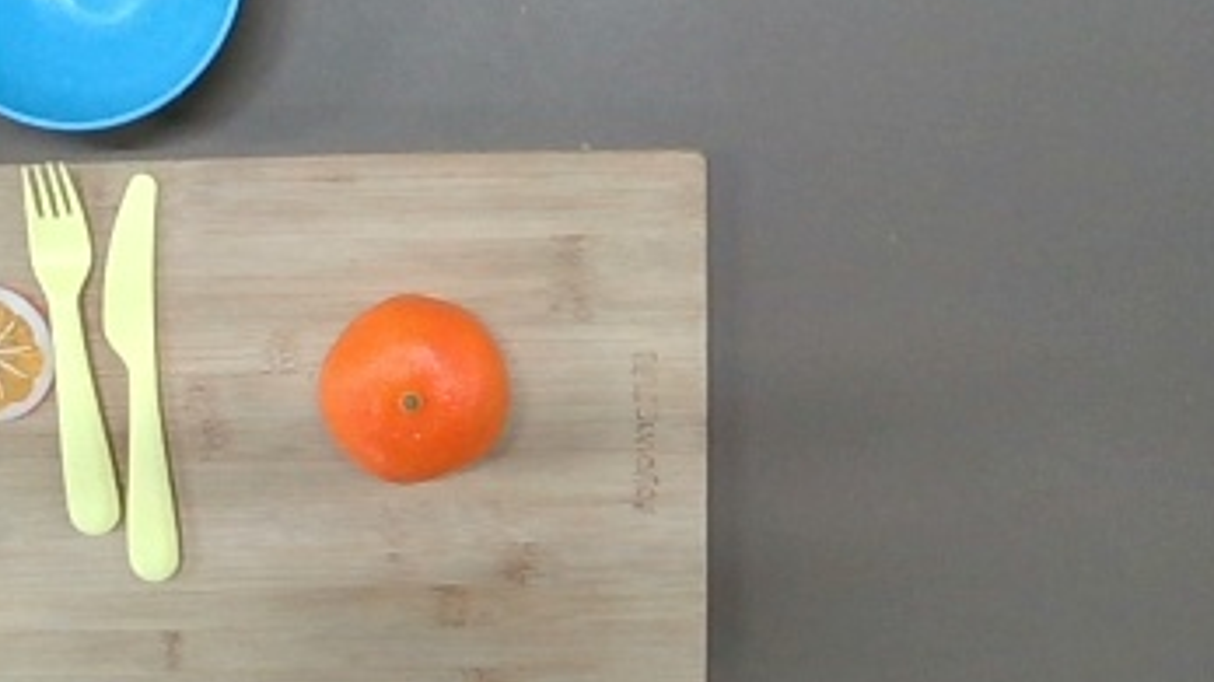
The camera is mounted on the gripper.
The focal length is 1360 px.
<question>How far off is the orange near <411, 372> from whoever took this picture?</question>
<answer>Approx. 0.514m.</answer>
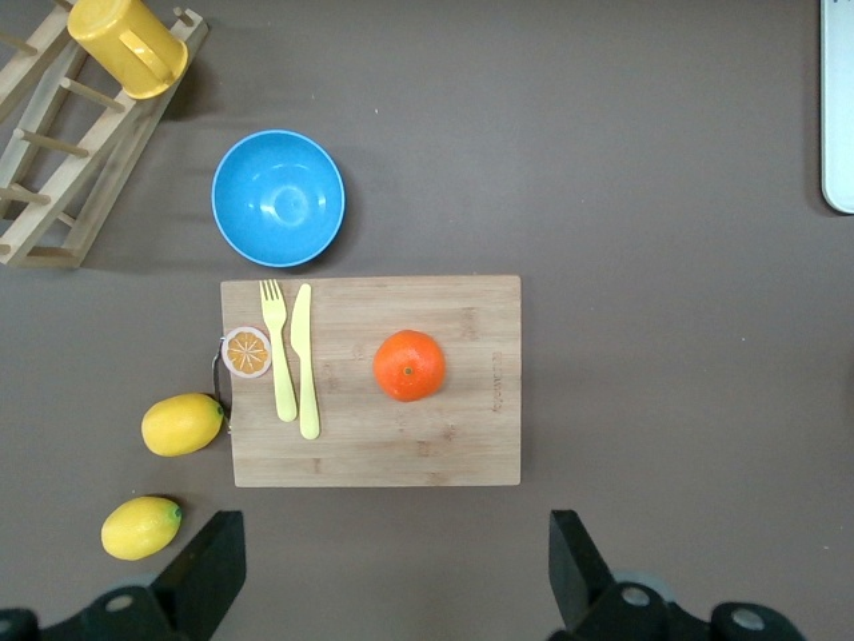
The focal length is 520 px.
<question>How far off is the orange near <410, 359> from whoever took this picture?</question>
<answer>Approx. 0.513m.</answer>
